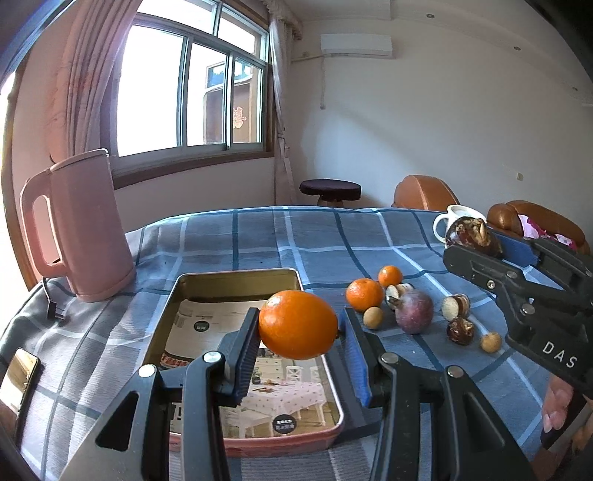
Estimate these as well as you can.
> Where along the depth axis is the point at (208,113), counting from the camera?
55.9 inches
> What is the depth value of the point at (154,121)?
39.3 inches
> How far is the point at (143,162) from the point at (343,119)?
83.1 inches
> Quick one: the point at (143,162) nearer the lens than the point at (473,262)? (yes/no)
no
> what is distance of the point at (343,119) to the camera
87.3 inches
> Of the point at (183,134) and the point at (360,292), which lies nearer to the camera?
the point at (360,292)
